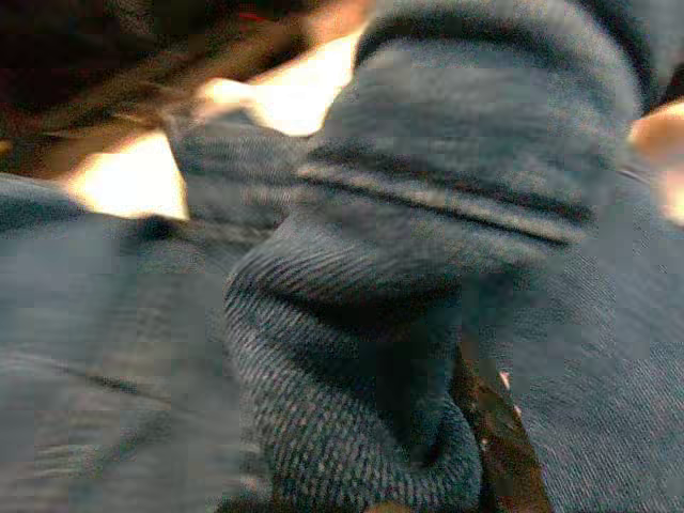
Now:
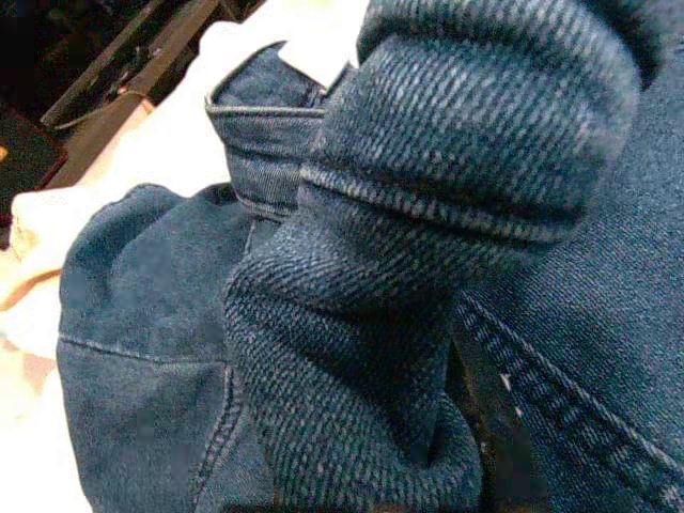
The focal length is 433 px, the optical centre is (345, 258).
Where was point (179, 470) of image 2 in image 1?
out of view
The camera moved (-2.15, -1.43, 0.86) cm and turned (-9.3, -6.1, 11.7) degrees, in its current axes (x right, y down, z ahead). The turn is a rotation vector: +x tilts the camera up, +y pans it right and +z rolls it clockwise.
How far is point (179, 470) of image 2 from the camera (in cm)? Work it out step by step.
Same point in image 1: out of view, so can't triangulate
Depth ≈ 10.7 cm
